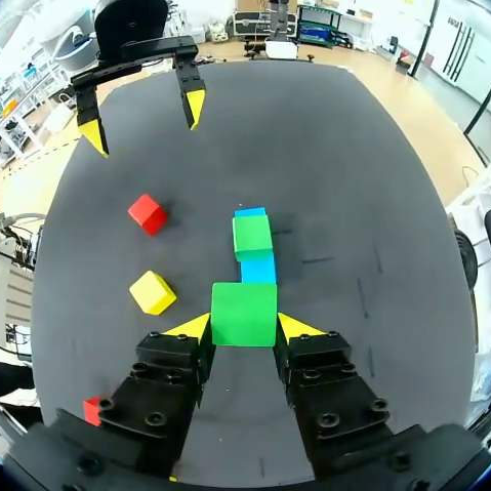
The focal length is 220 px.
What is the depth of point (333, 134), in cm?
30.4
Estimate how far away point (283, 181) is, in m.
0.264
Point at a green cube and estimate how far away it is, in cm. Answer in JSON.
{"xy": [243, 307], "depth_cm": 8.8}
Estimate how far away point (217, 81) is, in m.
0.374
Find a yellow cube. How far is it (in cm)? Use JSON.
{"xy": [150, 291], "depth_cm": 18.0}
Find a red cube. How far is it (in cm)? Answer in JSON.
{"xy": [146, 209], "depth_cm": 21.6}
